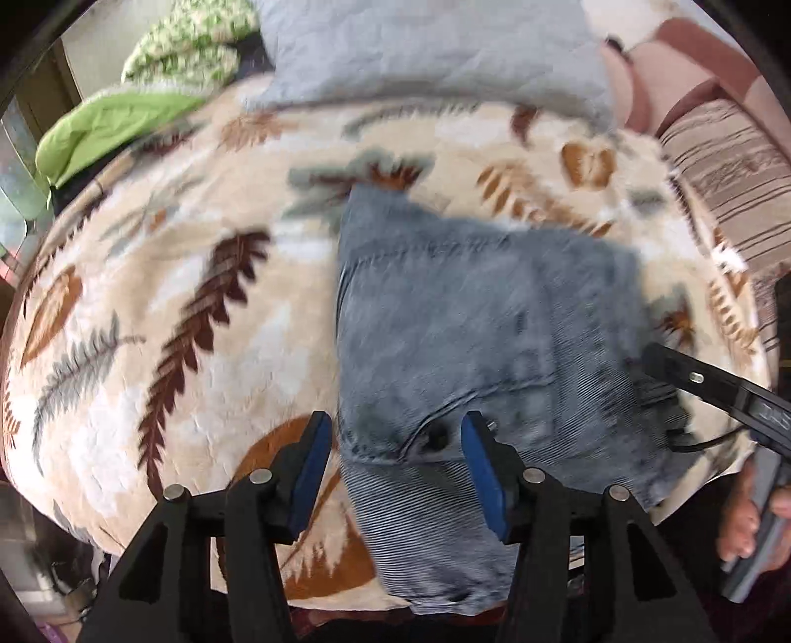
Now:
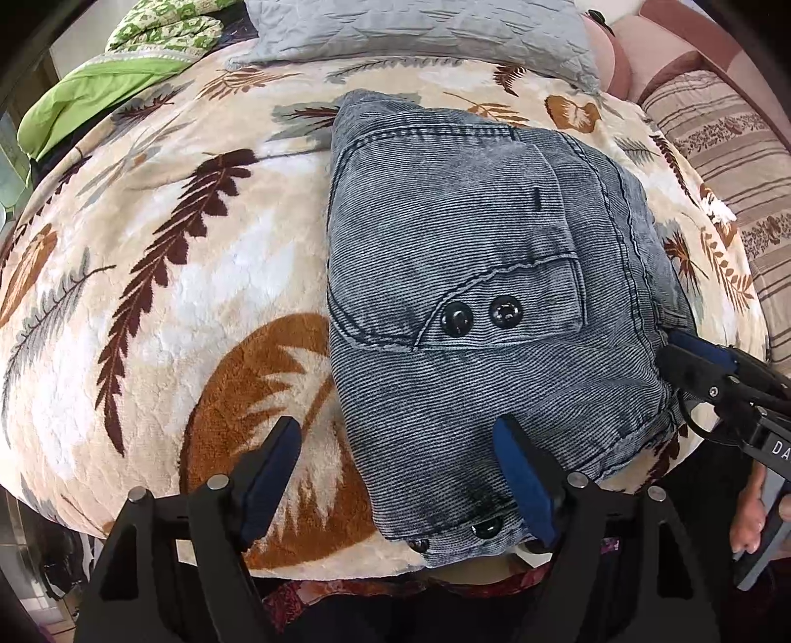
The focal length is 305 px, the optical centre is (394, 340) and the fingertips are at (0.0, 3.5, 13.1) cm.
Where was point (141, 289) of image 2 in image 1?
[173, 369]
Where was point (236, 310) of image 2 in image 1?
[261, 405]
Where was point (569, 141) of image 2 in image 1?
[563, 239]
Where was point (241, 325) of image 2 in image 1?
[266, 419]
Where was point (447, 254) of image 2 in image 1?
[432, 381]
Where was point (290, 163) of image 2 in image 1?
[304, 249]
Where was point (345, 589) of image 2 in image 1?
[346, 616]
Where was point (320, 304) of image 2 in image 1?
[332, 408]
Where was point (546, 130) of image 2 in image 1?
[543, 223]
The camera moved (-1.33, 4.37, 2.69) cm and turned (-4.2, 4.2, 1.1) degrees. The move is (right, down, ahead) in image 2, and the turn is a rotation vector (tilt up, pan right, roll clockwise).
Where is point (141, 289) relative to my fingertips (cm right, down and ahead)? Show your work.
In image 1: (173, 369)
Lens distortion: too large to triangulate
Estimated depth: about 13.8 cm
Right of the camera: about -15.7 cm
Down from the camera: about -3.2 cm
Offset = (right, down, depth) - fingertips = (-15.7, -3.2, 13.8) - (0.0, 3.5, 13.1) = (-15.7, -6.7, 0.7) cm
Between the fingers? no
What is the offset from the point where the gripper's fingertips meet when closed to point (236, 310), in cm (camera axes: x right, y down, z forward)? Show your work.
In image 1: (261, 405)
Lens distortion: too large to triangulate
Estimated depth: about 14.2 cm
Right of the camera: about -8.2 cm
Down from the camera: about -1.5 cm
Offset = (right, down, depth) - fingertips = (-8.2, -1.5, 14.2) - (0.0, 3.5, 13.1) = (-8.2, -5.0, 1.1) cm
Between the fingers? no
